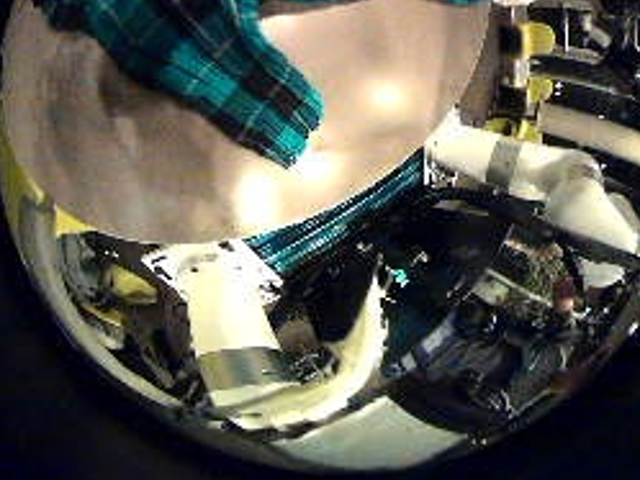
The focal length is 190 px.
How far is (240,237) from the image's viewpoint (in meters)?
0.180

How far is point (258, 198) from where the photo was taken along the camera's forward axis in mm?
159

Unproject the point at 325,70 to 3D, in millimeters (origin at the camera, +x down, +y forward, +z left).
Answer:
(-118, 103, 0)

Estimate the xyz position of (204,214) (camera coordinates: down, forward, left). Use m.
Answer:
(-0.011, 0.150, 0.090)

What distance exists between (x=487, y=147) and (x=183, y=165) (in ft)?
1.274

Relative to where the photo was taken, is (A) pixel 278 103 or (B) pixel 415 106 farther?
(B) pixel 415 106

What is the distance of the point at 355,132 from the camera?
15.3cm

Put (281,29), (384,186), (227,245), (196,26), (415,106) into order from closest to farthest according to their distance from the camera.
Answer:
(196,26), (281,29), (415,106), (227,245), (384,186)

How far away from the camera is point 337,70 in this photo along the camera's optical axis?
0.106m

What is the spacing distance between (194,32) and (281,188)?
0.130 m

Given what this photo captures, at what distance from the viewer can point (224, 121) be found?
3.86 inches

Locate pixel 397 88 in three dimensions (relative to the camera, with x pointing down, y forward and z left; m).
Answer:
(-0.138, 0.137, -0.076)

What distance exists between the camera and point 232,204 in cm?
15.3

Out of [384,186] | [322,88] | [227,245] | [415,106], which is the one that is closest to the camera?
[322,88]

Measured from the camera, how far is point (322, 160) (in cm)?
15.9

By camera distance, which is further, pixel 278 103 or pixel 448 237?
pixel 448 237

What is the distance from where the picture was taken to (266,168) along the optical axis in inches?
5.61

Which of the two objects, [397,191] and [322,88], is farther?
[397,191]

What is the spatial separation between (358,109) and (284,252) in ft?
0.758

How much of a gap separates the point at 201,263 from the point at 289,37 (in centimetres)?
25.9

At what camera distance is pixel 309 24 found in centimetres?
7.4

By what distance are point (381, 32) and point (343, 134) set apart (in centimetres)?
10.3
